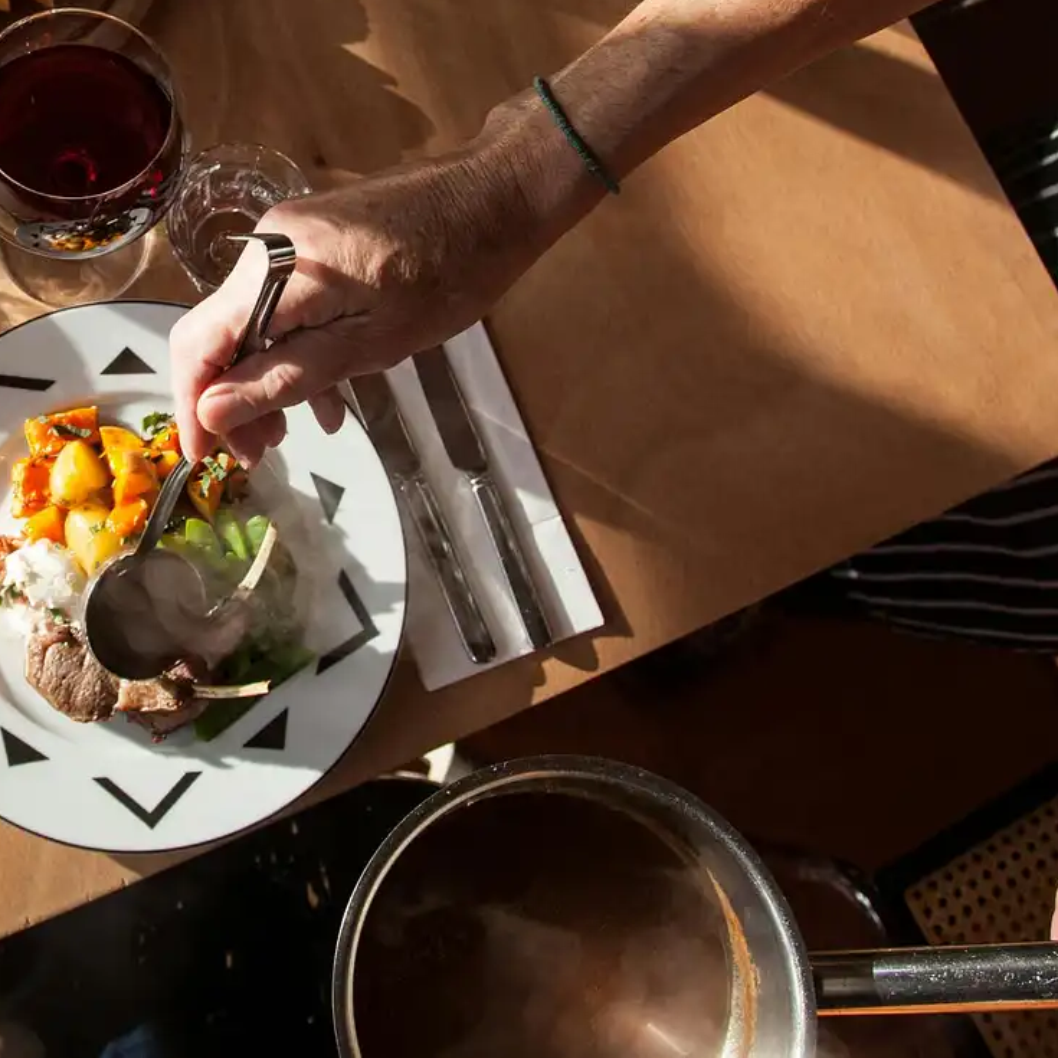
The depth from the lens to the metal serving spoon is 0.83 metres.
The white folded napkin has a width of 0.08 metres.
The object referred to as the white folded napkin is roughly 0.18 metres long.
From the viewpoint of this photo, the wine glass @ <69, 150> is 0.83 metres away.
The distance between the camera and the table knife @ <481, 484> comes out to 0.89 metres.
